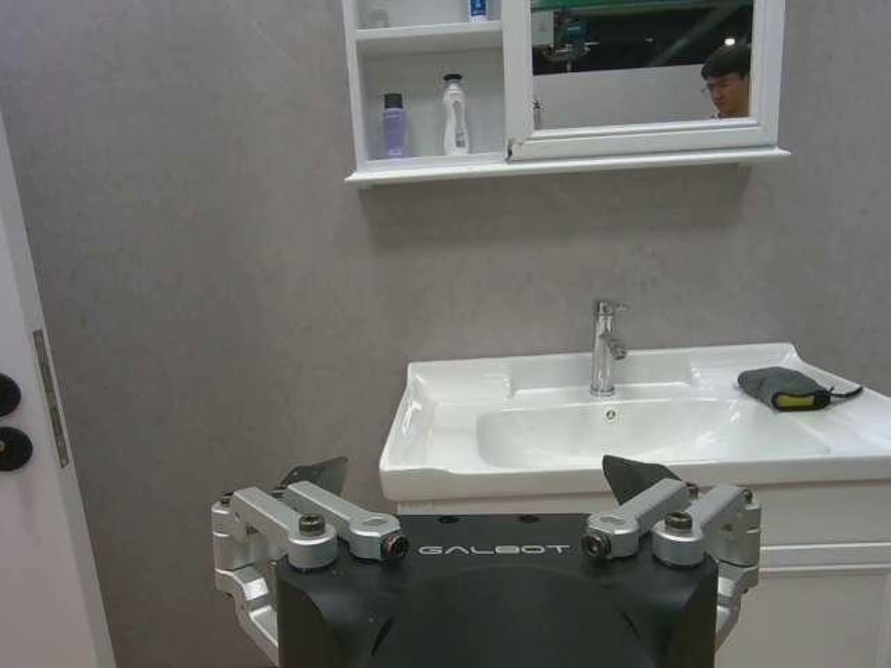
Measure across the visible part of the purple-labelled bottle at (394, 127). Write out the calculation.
True size ≈ 11.7 cm
Edge pixels: (393, 93), (396, 157)
Size in the image = √((396 - 393)² + (157 - 93)²) = 64 px
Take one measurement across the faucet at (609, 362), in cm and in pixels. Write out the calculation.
True size ≈ 20.0 cm
Edge pixels: (608, 397), (611, 300)
Size in the image = √((611 - 608)² + (397 - 300)²) = 97 px
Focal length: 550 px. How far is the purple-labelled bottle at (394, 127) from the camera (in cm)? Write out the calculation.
Depth = focal length × true size / size in the image = 550 × 11.7 / 64 = 100.5 cm
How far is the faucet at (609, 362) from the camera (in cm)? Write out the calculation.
Depth = focal length × true size / size in the image = 550 × 20.0 / 97 = 113.4 cm
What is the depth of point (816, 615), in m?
0.779
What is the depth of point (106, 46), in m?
1.067
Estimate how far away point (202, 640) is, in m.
1.359
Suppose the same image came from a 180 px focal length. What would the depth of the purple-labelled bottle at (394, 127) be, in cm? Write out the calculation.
Depth = focal length × true size / size in the image = 180 × 11.7 / 64 = 32.9 cm
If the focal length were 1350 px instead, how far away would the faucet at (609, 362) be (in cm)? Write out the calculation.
Depth = focal length × true size / size in the image = 1350 × 20.0 / 97 = 278.4 cm
